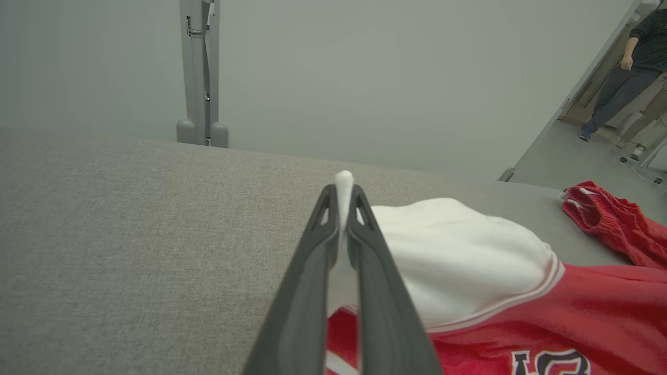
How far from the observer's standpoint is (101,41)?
419 mm

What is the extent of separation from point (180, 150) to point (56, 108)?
42.6 cm

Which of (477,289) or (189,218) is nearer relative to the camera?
(477,289)

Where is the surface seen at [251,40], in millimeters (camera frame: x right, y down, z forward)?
(-160, -270, 484)

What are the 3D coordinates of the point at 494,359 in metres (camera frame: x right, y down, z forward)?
(0.104, 0.117, 0.160)

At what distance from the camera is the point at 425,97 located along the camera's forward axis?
631 mm

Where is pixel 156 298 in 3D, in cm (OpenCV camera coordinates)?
(-10.7, 7.1, 14.9)

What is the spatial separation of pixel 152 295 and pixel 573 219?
0.527 m

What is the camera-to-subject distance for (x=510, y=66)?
2.039 feet

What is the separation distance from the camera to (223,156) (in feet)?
0.951

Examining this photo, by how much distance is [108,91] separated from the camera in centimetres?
46.9

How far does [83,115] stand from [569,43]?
112.2 centimetres

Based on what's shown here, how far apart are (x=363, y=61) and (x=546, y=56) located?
48.1cm

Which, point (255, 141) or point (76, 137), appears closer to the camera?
point (76, 137)

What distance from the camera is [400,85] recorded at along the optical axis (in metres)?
0.602

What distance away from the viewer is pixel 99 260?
0.518 feet

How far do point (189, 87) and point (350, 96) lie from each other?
0.341 meters

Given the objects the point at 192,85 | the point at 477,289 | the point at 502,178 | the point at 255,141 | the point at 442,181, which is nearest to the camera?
the point at 477,289

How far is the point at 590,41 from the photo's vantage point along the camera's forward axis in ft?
2.017

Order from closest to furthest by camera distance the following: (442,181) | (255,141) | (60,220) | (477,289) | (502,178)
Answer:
1. (477,289)
2. (60,220)
3. (442,181)
4. (255,141)
5. (502,178)

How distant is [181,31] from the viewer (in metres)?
0.440

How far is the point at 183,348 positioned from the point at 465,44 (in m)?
0.702

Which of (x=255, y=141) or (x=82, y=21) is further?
(x=255, y=141)
